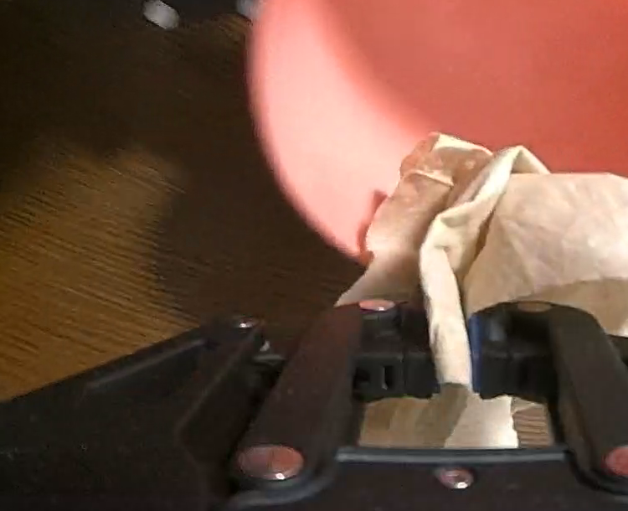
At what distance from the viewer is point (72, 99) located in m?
0.280

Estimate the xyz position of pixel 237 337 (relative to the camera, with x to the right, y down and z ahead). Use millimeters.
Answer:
(-12, 12, 95)

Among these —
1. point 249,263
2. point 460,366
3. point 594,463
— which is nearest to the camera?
point 594,463

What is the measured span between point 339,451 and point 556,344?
4.0 cm

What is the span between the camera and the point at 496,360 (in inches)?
3.99

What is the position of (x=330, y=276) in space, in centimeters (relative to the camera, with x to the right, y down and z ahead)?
(0.7, 0.9, 27.6)

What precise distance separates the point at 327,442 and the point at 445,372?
4.1cm

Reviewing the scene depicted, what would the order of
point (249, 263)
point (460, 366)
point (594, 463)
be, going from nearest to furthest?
point (594, 463) < point (460, 366) < point (249, 263)

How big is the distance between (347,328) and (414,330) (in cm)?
1.5

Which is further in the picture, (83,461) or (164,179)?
(164,179)

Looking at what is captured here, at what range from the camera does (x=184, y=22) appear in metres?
0.288

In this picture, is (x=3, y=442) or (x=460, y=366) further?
(x=460, y=366)

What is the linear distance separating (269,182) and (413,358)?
7.38 inches

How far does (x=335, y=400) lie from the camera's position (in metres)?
0.077

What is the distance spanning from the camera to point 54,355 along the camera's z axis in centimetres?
26.5

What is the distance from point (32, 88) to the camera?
0.915 feet

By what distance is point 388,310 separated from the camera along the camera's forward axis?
0.110 metres

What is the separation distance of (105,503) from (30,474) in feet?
0.035

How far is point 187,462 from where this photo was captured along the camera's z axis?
0.063m

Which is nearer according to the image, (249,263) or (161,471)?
(161,471)

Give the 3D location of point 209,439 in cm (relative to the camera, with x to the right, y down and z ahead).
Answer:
(-1.3, 2.2, 7.4)

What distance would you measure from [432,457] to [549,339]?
0.127ft

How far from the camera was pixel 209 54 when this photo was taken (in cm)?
28.7
